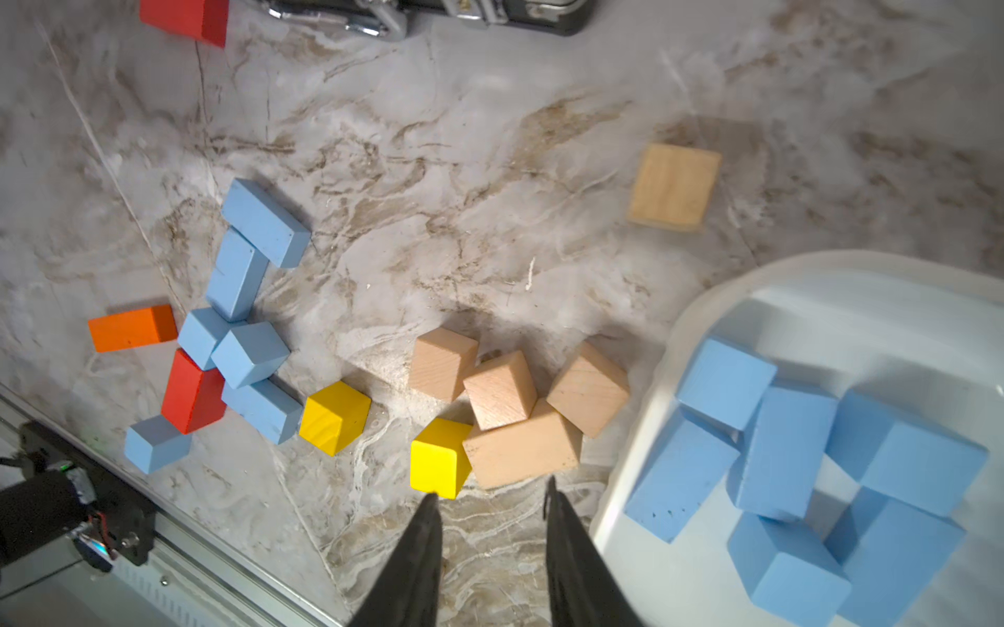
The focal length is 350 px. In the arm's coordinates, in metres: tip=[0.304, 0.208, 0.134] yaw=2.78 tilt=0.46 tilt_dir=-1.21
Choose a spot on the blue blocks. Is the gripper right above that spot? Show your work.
Blue blocks: pixel (783, 450)
Where the gripper would land: (551, 399)
Offset right in the image ≈ 0.104 m
Offset up in the image ≈ -0.014 m
Image right, in the arm's axes = (cos(yaw), sin(yaw)) = (cos(2.78), sin(2.78)) = (-0.935, 0.354)
Image up, in the arm's axes = (-sin(yaw), cos(yaw)) = (-0.354, -0.935)
Move = offset right * image right + offset up * image up = 0.104 * (-0.935, 0.354) + (-0.014) * (-0.354, -0.935) = (-0.092, 0.050) m
Target = tip + move = (0.304, 0.208) + (-0.092, 0.050) = (0.212, 0.258) m
Length of the move = sqrt((-0.092)^2 + 0.050^2) = 0.105 m
Lined up (within 0.02 m)? 0.105 >= 0.02, so no
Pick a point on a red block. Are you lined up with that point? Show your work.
Red block: pixel (192, 390)
Where the gripper would land: (551, 399)
Offset right in the image ≈ -0.265 m
Offset up in the image ≈ -0.025 m (measured parallel to the ground, though from here the point appears above the landing spot)
Image right, in the arm's axes = (cos(yaw), sin(yaw)) = (cos(2.78), sin(2.78)) = (-0.935, 0.354)
Image up, in the arm's axes = (-sin(yaw), cos(yaw)) = (-0.354, -0.935)
Move = offset right * image right + offset up * image up = -0.265 * (-0.935, 0.354) + (-0.025) * (-0.354, -0.935) = (0.257, -0.070) m
Target = tip + move = (0.304, 0.208) + (0.257, -0.070) = (0.561, 0.138) m
Length of the move = sqrt(0.257^2 + (-0.070)^2) = 0.266 m
Lined up (within 0.02 m)? 0.266 >= 0.02, so no
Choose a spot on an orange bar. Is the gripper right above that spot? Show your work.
Orange bar: pixel (134, 328)
Where the gripper would land: (551, 399)
Offset right in the image ≈ -0.351 m
Offset up in the image ≈ 0.012 m
Image right, in the arm's axes = (cos(yaw), sin(yaw)) = (cos(2.78), sin(2.78)) = (-0.935, 0.354)
Image up, in the arm's axes = (-sin(yaw), cos(yaw)) = (-0.354, -0.935)
Move = offset right * image right + offset up * image up = -0.351 * (-0.935, 0.354) + 0.012 * (-0.354, -0.935) = (0.324, -0.135) m
Target = tip + move = (0.304, 0.208) + (0.324, -0.135) = (0.628, 0.073) m
Length of the move = sqrt(0.324^2 + (-0.135)^2) = 0.351 m
Lined up (within 0.02 m)? 0.351 >= 0.02, so no
